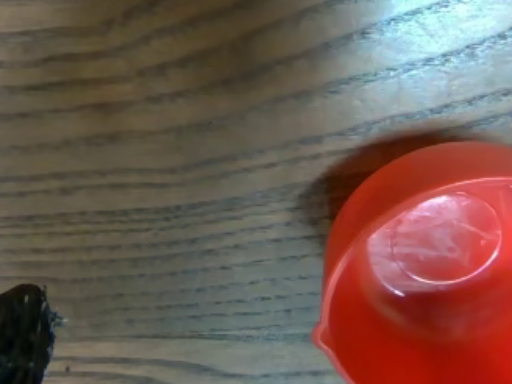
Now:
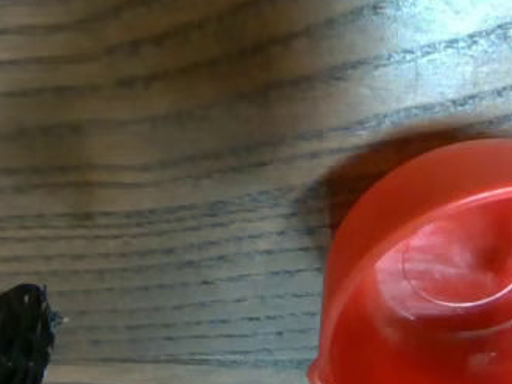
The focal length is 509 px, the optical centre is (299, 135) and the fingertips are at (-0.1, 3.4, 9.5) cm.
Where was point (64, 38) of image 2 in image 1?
[103, 62]
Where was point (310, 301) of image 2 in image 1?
[314, 282]
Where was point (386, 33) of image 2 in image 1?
[372, 54]
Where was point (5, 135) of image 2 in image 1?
[53, 144]
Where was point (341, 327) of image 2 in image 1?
[337, 296]
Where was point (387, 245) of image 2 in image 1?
[373, 228]
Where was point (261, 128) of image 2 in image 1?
[269, 135]
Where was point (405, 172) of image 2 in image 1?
[391, 169]
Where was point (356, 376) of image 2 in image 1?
[352, 340]
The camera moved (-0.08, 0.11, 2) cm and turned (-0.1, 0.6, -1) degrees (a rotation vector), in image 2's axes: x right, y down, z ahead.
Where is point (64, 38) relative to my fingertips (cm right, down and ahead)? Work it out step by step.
Match in image 1: (103, 62)
Lens distortion: small
Corrected for the turn = (103, 62) rotated by (0.1, -0.6, 1) degrees = (98, 57)
Disparity in x = 98 - 64 = 34 px
Pixels from centre = 98 - 299 = -201 px
Depth = (focal length · move right - pixels from centre · move ahead) / disparity = (509 · (-0.08) - (-201) · 2) / 34 = (-40.72 - (-402)) / 34 = 361.28 / 34 = 10.6 cm
Right of the camera = (x - centre x) · depth / focal length = (64 - 299) · 10.6 / 509 = -4.9 cm
Down from the camera = (y - centre y) · depth / focal length = (38 - 135) · 10.6 / 509 = -2.0 cm
From the fingertips = (right, down, depth) - fingertips = (-4.9, -2.0, 10.6) - (-0.1, 3.4, 9.5) = (-4.8, -5.4, 1.1) cm
If I closed now, would that point be between the fingertips? no
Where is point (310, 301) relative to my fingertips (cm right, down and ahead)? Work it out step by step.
Match in image 1: (314, 282)
Lens distortion: small
Corrected for the turn = (314, 282) rotated by (0.1, -0.6, 1) degrees = (306, 281)
Disparity in y = 281 - 301 = -20 px
Pixels from centre = 281 - 135 = 146 px
Depth = (focal length · move down - pixels from centre · move ahead) / disparity = (509 · 0.11 - 146 · 2) / (-20) = (55.99 - 292) / (-20) = -236.01 / (-20) = 11.8 cm
Right of the camera = (x - centre x) · depth / focal length = (310 - 299) · 11.8 / 509 = 0.3 cm
Down from the camera = (y - centre y) · depth / focal length = (301 - 135) · 11.8 / 509 = 3.8 cm
From the fingertips = (right, down, depth) - fingertips = (0.3, 3.8, 11.8) - (-0.1, 3.4, 9.5) = (0.4, 0.4, 2.3) cm
If I closed now, would that point be between the fingertips? no
